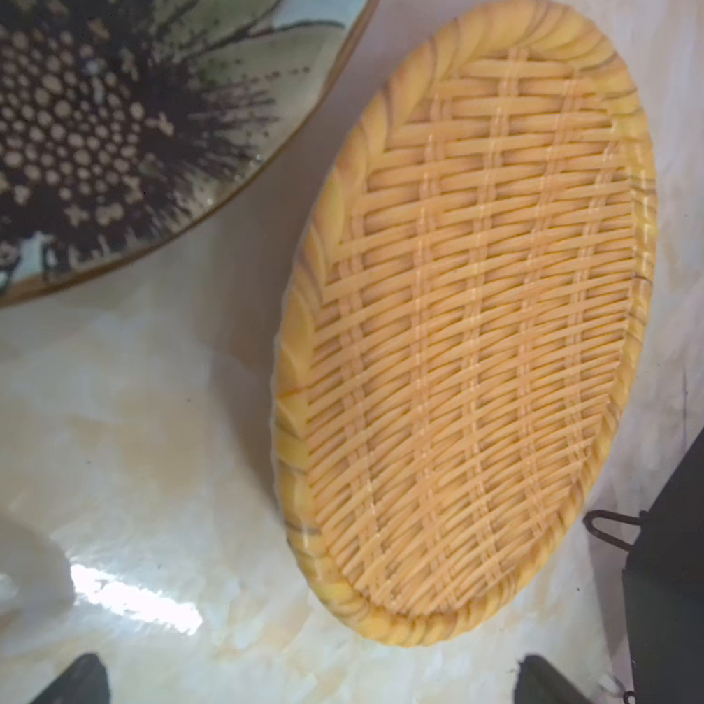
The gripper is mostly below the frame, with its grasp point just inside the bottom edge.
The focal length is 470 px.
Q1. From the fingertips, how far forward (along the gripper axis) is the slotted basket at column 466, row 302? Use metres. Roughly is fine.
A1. roughly 0.08 meters

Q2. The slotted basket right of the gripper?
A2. yep

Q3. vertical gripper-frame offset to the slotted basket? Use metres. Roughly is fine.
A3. up 0.05 meters

